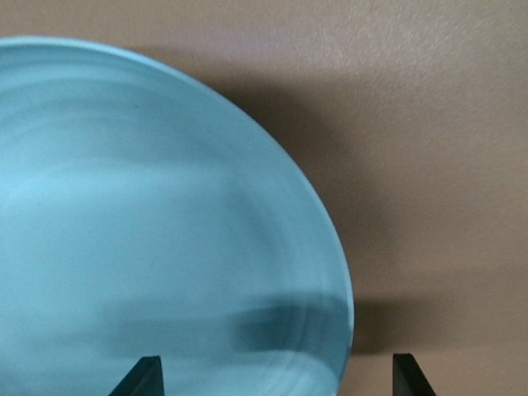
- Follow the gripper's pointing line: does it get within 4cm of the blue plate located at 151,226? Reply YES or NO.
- NO
